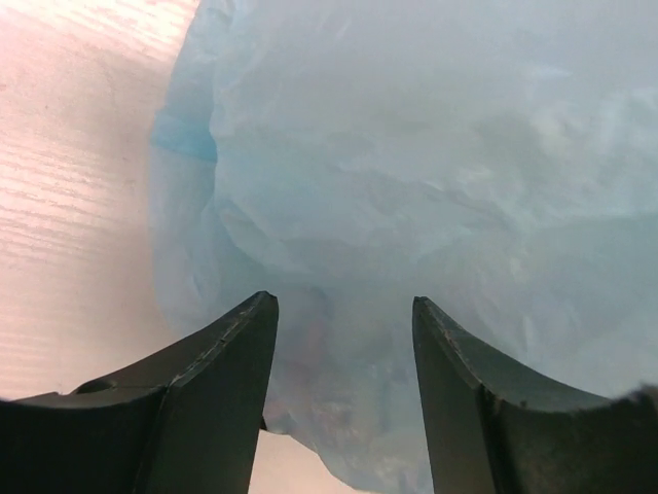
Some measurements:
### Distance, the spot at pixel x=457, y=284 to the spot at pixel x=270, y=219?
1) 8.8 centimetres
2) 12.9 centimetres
1

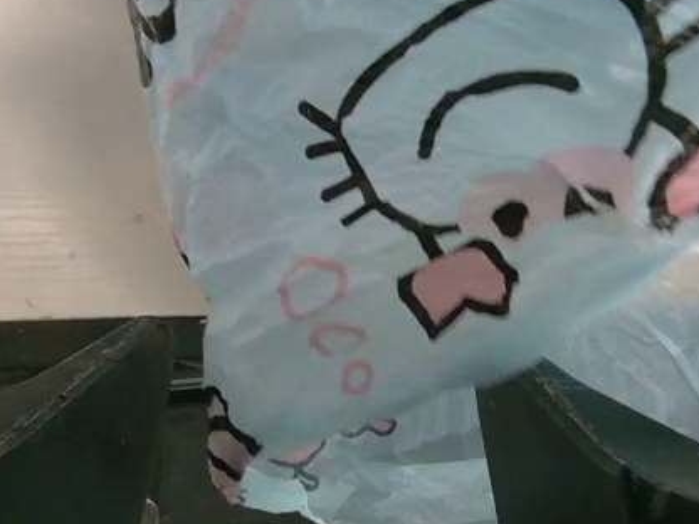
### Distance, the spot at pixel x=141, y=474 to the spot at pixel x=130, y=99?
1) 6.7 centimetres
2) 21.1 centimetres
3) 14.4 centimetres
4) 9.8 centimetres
3

